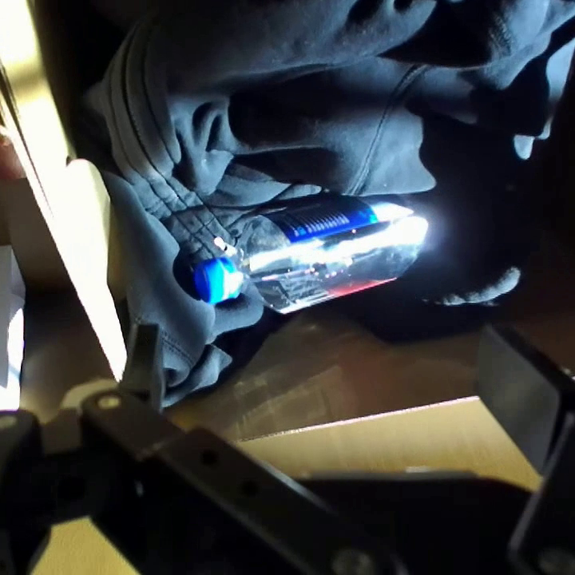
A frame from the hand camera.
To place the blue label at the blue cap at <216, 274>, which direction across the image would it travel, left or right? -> Left
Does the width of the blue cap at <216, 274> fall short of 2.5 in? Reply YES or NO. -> YES
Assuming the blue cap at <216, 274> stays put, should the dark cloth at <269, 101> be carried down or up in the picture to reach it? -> Down
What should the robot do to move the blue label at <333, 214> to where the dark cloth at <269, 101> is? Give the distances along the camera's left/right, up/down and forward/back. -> Left 2.0 in, up 2.6 in, back 2.1 in
